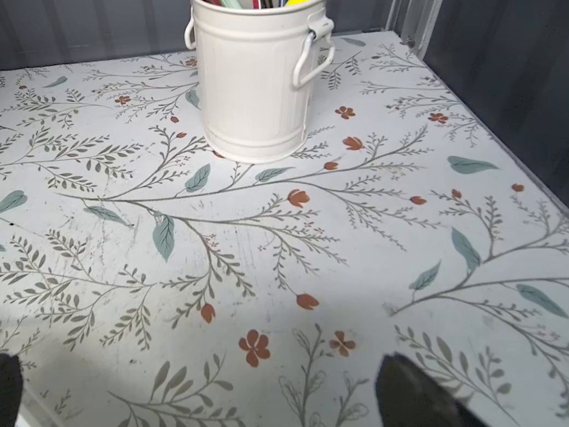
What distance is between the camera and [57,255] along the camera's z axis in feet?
0.73

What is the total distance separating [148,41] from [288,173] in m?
0.27

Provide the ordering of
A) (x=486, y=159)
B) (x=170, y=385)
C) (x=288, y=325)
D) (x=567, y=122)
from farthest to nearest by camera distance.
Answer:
(x=567, y=122)
(x=486, y=159)
(x=288, y=325)
(x=170, y=385)

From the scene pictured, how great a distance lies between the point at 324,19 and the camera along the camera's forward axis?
23.1 centimetres

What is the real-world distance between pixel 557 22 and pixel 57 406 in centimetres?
42.1

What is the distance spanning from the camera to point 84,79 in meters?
0.35

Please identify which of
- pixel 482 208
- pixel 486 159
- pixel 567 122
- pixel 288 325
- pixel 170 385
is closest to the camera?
pixel 170 385

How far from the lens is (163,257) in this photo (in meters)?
0.23

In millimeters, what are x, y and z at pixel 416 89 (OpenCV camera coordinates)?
(118, -111, 369)

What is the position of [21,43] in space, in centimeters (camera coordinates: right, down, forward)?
(-31.8, -19.3, 37.0)

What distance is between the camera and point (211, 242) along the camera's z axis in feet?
0.80

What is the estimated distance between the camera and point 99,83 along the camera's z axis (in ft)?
1.14

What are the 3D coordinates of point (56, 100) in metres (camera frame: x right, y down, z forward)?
(-0.233, -0.107, 0.327)

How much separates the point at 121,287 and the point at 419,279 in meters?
0.18

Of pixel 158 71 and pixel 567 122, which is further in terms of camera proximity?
pixel 158 71

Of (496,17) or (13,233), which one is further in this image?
(496,17)

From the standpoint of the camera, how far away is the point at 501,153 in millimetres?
318

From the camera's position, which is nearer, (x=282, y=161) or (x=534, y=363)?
(x=534, y=363)

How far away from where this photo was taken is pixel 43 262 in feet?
0.72

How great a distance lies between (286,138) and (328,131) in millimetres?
54

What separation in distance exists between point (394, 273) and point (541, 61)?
0.753ft

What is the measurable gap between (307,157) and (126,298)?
0.17 meters

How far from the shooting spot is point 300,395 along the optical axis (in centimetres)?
19.6
